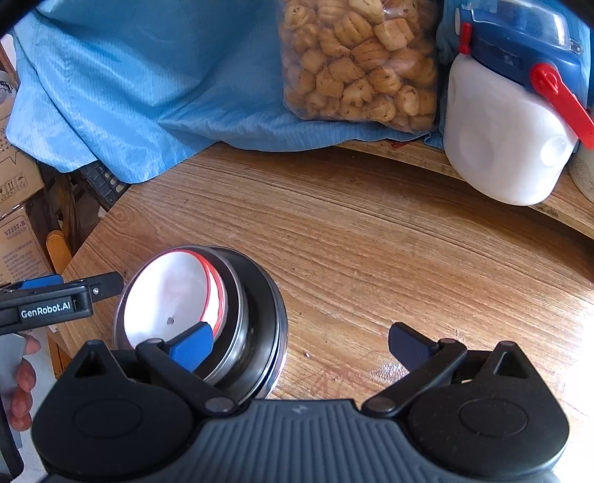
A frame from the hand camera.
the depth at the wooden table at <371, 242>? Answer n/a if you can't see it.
Its depth is about 26.1 centimeters.
